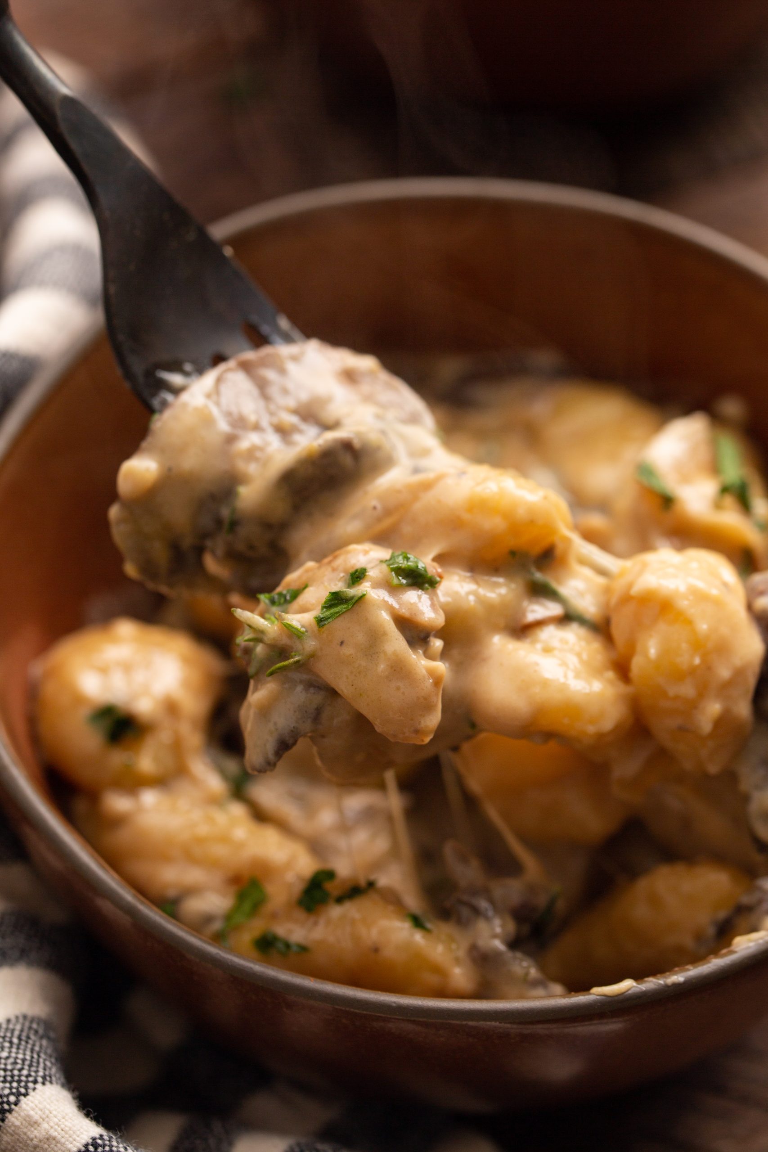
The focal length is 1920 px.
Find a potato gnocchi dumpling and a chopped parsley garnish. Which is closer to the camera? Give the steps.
Potato gnocchi dumpling: pixel (647, 925), depth ≈ 24.9 cm
Chopped parsley garnish: pixel (731, 469), depth ≈ 29.4 cm
Comparison: 24.9 < 29.4
Closer to the camera: potato gnocchi dumpling
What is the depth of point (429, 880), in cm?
26.4
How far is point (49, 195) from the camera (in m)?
0.32
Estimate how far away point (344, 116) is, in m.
0.38
